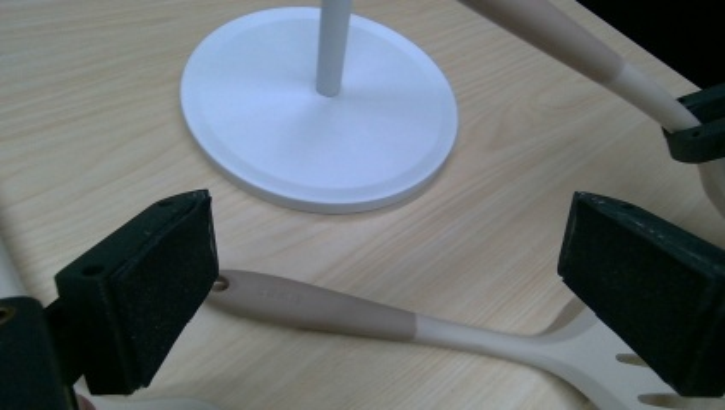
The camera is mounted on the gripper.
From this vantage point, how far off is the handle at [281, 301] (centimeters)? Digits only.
19.2
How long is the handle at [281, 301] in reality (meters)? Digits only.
0.106
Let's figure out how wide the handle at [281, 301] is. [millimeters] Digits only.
21
